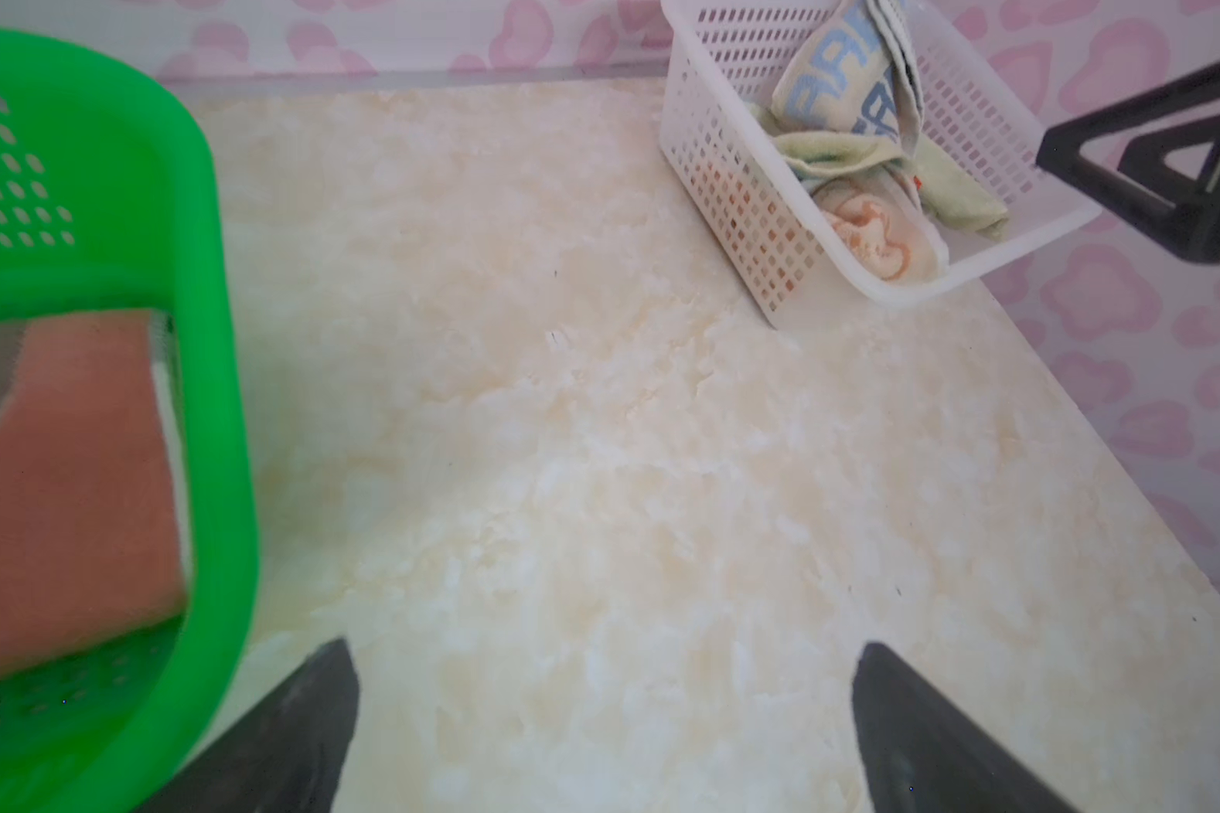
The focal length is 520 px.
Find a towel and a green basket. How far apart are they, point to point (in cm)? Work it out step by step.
Towel: at (34, 556), depth ≈ 19.1 cm
Green basket: at (44, 166), depth ≈ 21.8 cm
Difference across the image ≈ 14.7 cm
Depth difference = 21.8 − 19.1 = 2.7 cm
Straight-line distance = √(difference across the image² + depth difference²) = √(14.7² + 2.7²) = 14.9 cm
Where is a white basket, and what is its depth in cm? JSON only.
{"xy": [740, 21], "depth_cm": 40.8}
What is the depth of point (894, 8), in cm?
42.3
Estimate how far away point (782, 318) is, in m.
0.378
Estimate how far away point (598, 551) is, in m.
0.284
